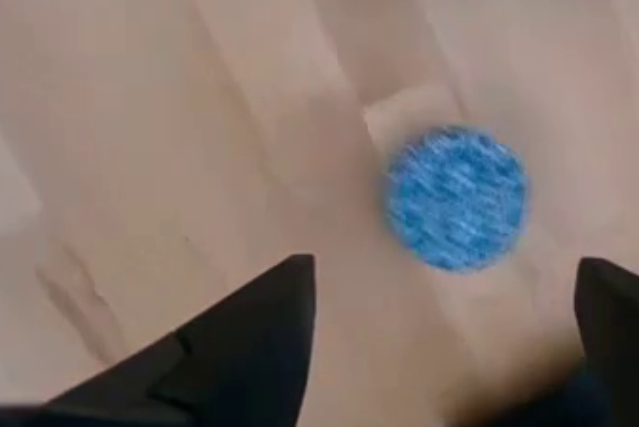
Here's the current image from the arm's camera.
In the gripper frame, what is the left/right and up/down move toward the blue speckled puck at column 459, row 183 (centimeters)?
It's 1.6 centimeters right and 3.7 centimeters down in the gripper's frame.
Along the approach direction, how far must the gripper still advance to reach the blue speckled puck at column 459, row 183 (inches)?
Approximately 5.7 inches.
